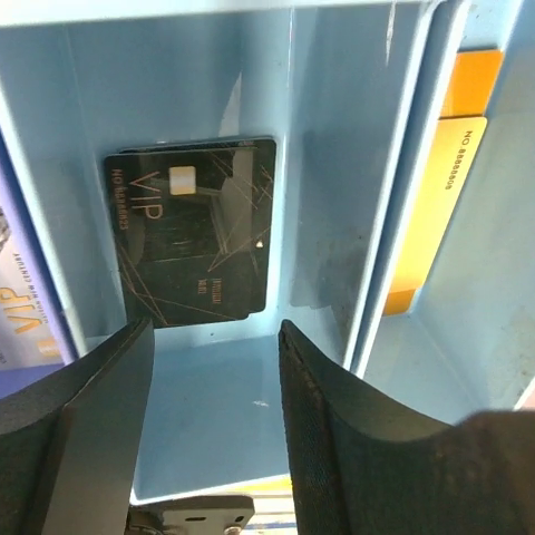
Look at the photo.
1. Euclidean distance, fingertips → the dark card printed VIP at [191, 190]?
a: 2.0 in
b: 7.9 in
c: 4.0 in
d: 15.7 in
a
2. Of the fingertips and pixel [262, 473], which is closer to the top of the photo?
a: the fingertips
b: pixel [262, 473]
a
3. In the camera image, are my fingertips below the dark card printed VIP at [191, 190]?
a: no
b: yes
b
